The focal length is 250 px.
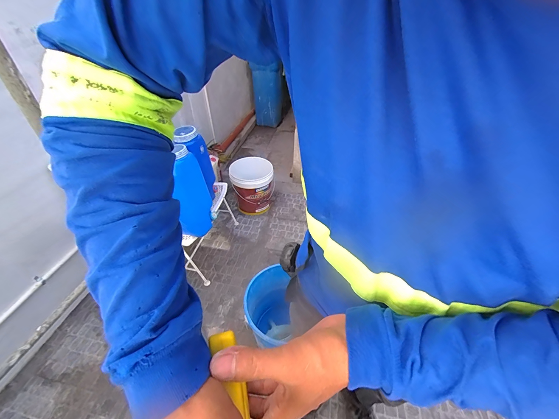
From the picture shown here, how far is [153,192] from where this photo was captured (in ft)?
0.62

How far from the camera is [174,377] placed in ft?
0.49

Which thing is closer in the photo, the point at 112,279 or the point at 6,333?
the point at 112,279

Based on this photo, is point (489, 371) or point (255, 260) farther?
point (255, 260)

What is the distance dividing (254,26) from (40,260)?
1.45m

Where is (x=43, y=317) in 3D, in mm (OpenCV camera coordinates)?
(-1065, 491, 1144)

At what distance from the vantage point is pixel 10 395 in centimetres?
104.2

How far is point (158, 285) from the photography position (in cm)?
16.8

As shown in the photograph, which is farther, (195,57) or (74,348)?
(74,348)

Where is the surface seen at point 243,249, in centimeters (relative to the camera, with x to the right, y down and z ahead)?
(-23.8, 26.6, 167.3)

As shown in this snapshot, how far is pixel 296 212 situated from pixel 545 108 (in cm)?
189.2

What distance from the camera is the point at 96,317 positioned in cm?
128.8

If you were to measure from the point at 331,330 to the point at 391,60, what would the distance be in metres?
0.20

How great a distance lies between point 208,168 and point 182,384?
1367 millimetres

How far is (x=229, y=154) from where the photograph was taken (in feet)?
8.68

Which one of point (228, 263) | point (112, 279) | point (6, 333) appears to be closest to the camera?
point (112, 279)

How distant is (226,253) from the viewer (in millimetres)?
1652

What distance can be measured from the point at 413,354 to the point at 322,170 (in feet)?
0.51

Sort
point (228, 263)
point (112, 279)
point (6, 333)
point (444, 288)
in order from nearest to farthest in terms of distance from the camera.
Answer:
point (112, 279) < point (444, 288) < point (6, 333) < point (228, 263)

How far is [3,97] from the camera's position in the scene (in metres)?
0.88

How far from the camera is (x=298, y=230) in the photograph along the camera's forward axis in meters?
1.83

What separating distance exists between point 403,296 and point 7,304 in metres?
1.50

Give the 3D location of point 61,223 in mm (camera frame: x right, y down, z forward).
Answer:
(-1004, 66, 1165)
